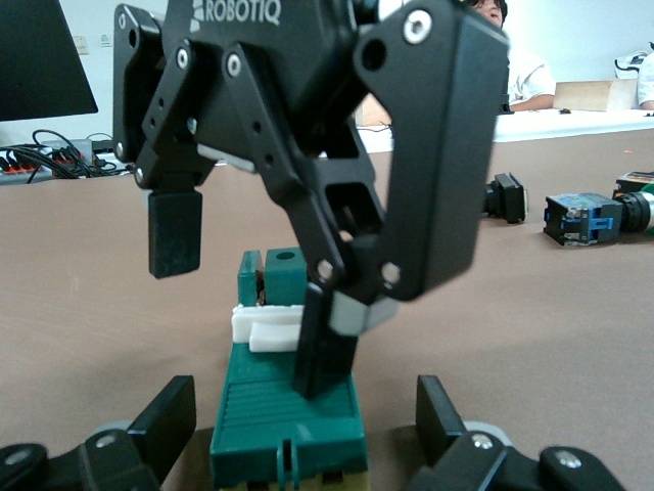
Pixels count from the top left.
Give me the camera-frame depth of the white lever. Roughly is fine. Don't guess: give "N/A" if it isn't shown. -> The white lever sits about 0.14 metres away.
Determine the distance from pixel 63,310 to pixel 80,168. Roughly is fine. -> Straight line: 0.58 metres.
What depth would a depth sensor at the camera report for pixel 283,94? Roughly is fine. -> Estimated at 0.11 metres.
